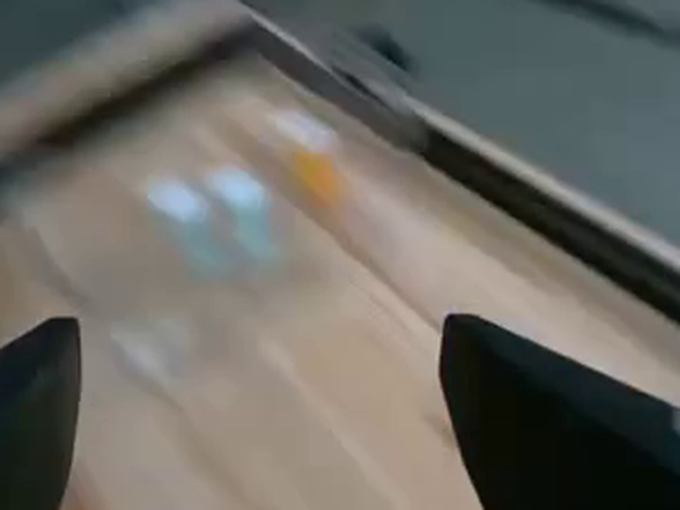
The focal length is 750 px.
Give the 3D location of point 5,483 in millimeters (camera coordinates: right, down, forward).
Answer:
(-34, 23, 72)

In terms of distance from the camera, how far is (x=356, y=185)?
1.816 ft

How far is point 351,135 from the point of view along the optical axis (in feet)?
1.947

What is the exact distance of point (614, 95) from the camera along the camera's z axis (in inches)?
75.04

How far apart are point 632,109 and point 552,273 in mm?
1534

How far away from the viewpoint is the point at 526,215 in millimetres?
498

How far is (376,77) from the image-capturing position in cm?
58.8

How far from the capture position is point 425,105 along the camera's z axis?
1.896 feet

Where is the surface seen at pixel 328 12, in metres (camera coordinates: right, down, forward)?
(-0.041, -0.790, 2.425)

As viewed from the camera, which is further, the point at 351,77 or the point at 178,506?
the point at 351,77

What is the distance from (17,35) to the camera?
2749 mm

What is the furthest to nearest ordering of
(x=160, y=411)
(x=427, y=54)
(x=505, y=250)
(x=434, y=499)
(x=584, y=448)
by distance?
1. (x=427, y=54)
2. (x=505, y=250)
3. (x=160, y=411)
4. (x=434, y=499)
5. (x=584, y=448)

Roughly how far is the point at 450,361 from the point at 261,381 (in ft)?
1.147

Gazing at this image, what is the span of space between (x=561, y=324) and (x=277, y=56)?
14.14 inches

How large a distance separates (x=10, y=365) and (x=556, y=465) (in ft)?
0.198

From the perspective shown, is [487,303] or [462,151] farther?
[462,151]

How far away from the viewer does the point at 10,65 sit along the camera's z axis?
2.586 metres

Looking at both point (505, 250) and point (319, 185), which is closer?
point (505, 250)

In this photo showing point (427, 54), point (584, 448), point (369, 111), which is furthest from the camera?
point (427, 54)

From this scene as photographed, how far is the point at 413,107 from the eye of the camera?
0.574m

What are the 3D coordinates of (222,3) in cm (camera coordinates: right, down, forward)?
(-12.3, -26.4, 76.0)

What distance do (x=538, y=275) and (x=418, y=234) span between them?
0.260ft

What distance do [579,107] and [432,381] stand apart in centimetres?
160.6
